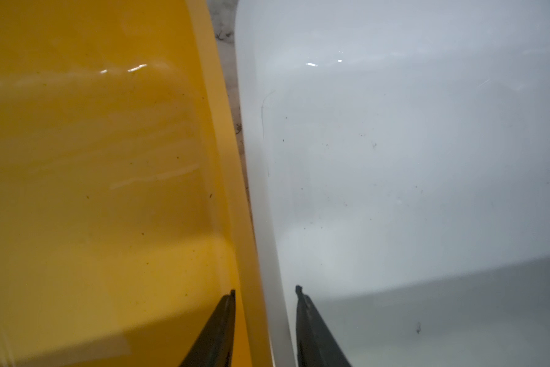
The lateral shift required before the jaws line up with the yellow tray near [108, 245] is 99 millimeters left.
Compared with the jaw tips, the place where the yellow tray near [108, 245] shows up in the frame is higher.
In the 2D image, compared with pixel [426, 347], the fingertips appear higher.
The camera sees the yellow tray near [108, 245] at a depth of 132 millimeters.
